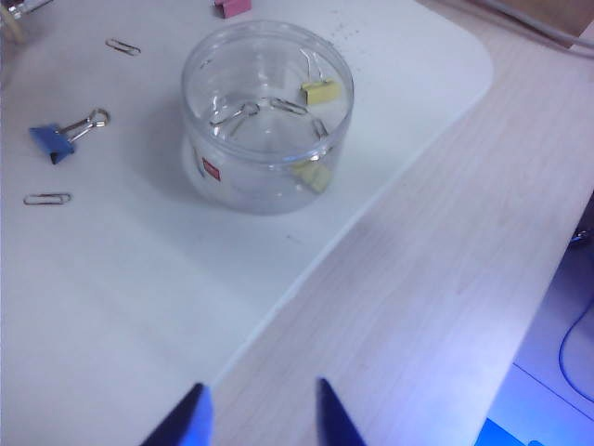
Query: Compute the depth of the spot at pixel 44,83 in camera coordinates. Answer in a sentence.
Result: It's roughly 0.301 m from the lens.
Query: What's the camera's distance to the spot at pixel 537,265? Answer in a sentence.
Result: The spot at pixel 537,265 sits about 0.350 m away.
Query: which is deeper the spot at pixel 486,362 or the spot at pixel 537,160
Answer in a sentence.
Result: The spot at pixel 537,160 is further away.
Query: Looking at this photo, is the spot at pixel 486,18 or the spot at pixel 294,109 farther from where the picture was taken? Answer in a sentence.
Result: I think the spot at pixel 486,18.
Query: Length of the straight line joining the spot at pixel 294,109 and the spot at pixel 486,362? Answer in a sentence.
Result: The distance is about 0.235 m.
